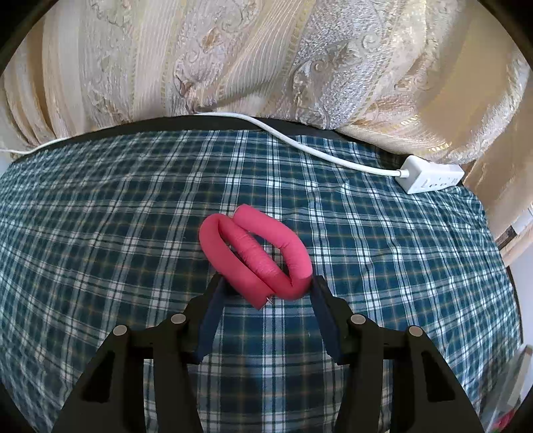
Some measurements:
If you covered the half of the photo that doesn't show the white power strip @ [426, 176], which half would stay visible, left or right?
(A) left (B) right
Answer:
(B) right
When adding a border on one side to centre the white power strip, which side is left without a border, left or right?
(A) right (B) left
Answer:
(B) left
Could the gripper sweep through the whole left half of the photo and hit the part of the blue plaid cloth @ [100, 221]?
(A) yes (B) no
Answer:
(A) yes
